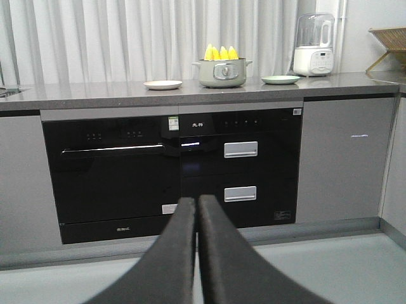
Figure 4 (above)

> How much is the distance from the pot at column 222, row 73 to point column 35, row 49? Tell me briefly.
The distance is about 1.13 m.
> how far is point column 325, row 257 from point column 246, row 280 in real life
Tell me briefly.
Roughly 1.77 m in a straight line.
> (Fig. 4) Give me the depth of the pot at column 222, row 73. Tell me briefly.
About 1.62 m.
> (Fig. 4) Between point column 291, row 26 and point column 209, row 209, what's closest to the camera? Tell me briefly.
Looks like point column 209, row 209.
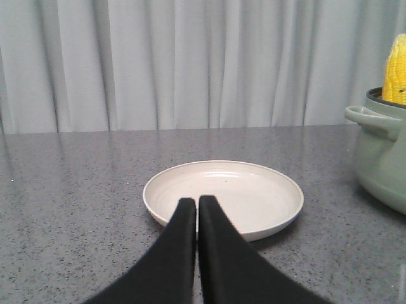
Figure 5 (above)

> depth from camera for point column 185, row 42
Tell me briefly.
Point column 185, row 42 sits about 0.72 m away.
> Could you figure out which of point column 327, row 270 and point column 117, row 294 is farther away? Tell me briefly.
Point column 327, row 270.
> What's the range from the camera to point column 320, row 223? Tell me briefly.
Estimated at 0.37 m.
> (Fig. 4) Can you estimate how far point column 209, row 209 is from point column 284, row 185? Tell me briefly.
I'd say 1.58 m.
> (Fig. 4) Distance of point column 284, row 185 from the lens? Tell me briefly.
Estimated at 1.60 m.
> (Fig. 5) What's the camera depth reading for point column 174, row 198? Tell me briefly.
I'd estimate 0.42 m.
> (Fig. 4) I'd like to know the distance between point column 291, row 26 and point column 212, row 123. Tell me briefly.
About 1.03 m, straight-line.
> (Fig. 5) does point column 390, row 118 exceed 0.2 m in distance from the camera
Yes.
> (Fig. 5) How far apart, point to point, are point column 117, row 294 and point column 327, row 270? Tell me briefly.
Estimated: 0.29 m.
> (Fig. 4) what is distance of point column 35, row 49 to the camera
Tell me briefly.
The depth is 1.87 m.
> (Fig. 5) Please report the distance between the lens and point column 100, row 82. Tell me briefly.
Its depth is about 0.75 m.
